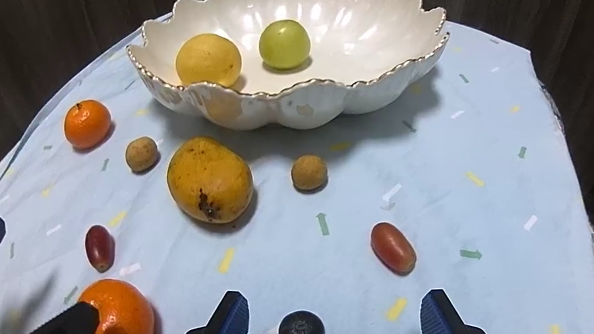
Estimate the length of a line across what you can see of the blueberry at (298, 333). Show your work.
Real size ≈ 2.2 cm
Endpoints: (278, 333), (325, 333)
Apparent size = 325 - 278 = 47 px
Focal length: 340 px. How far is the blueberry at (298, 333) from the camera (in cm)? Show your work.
Distance = focal length × real size / apparent size = 340 × 2.2 / 47 = 15.9 cm
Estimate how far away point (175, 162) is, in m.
0.190
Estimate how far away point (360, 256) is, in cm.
18.4
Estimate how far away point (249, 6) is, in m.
0.338
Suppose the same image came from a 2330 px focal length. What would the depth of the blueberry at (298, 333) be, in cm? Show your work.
Distance = focal length × real size / apparent size = 2330 × 2.2 / 47 = 109.1 cm
